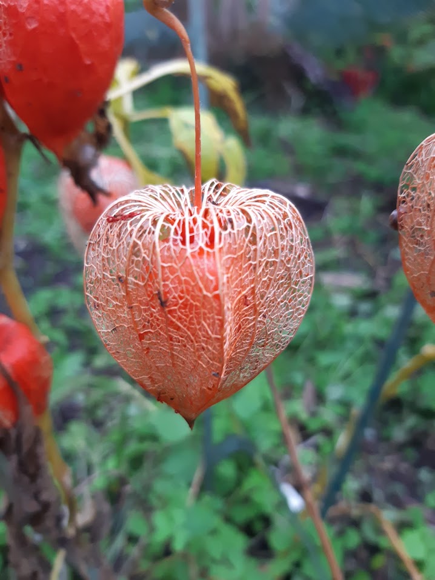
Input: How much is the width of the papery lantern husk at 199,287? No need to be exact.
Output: roughly 56mm
